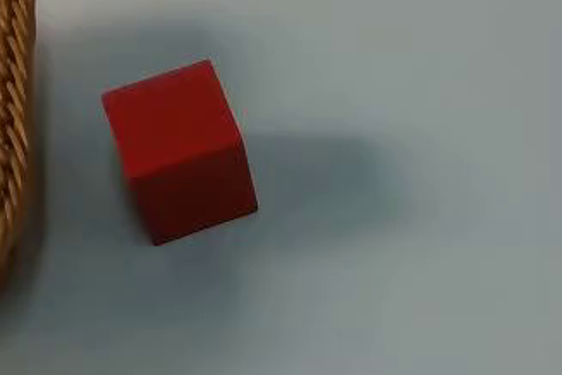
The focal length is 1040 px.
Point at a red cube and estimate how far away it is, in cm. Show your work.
Position in the image: (177, 138)
Endpoints: (156, 77), (206, 225)
Size in the image = sqrt((206 - 156)**2 + (225 - 77)**2) = 156 px
True size ~ 6.5 cm
Depth = focal length * true size / size in the image = 1040 * 6.5 / 156 = 43.3 cm
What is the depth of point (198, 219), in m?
0.448
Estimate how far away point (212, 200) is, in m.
0.441
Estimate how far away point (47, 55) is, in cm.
52.1
